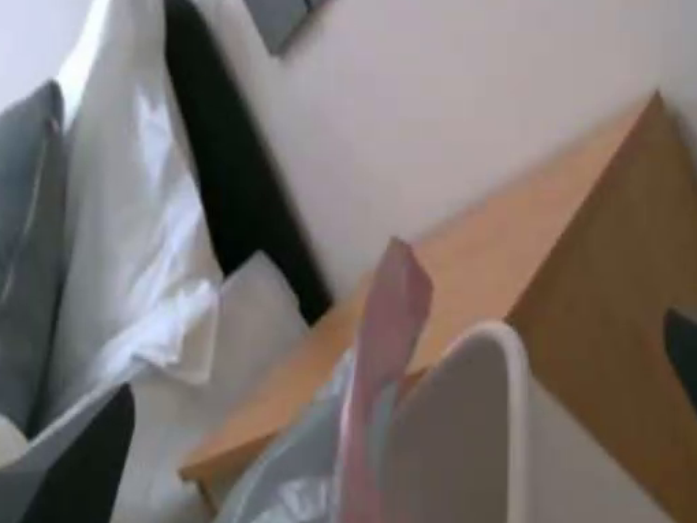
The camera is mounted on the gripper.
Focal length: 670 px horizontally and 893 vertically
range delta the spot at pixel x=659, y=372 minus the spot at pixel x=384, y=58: -286mm
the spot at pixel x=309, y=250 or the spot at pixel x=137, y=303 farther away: the spot at pixel x=309, y=250
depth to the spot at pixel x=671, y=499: 422mm
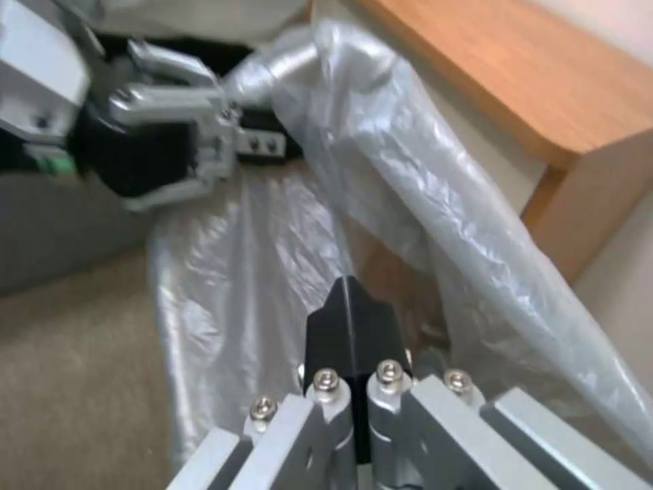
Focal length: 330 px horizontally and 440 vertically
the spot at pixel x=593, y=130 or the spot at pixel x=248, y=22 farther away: the spot at pixel x=248, y=22
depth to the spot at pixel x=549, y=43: 403mm
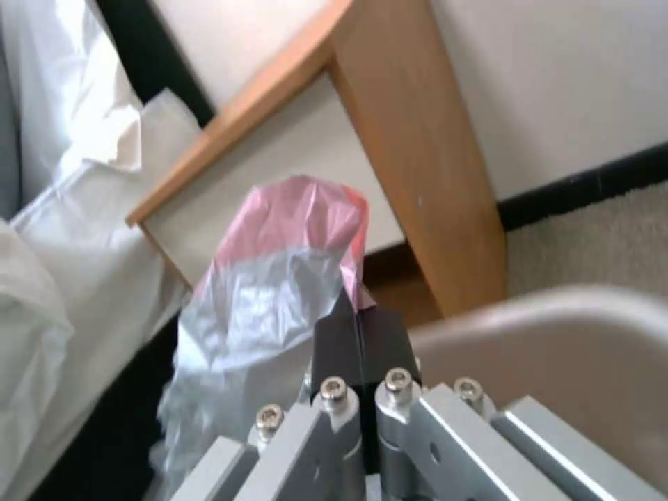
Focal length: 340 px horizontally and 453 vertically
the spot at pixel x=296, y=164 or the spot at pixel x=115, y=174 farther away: the spot at pixel x=115, y=174
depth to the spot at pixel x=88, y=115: 581mm
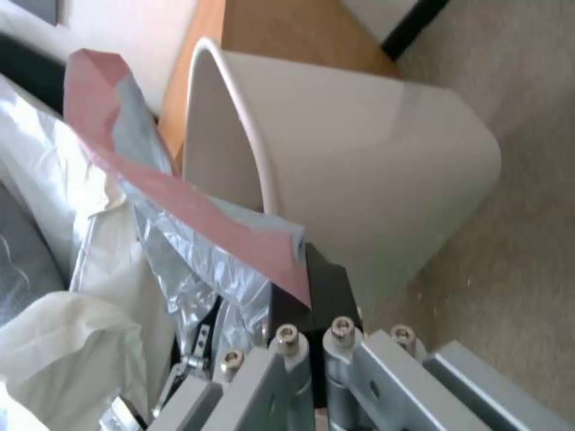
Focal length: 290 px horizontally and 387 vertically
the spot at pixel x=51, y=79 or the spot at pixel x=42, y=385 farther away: the spot at pixel x=51, y=79
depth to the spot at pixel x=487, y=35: 537mm
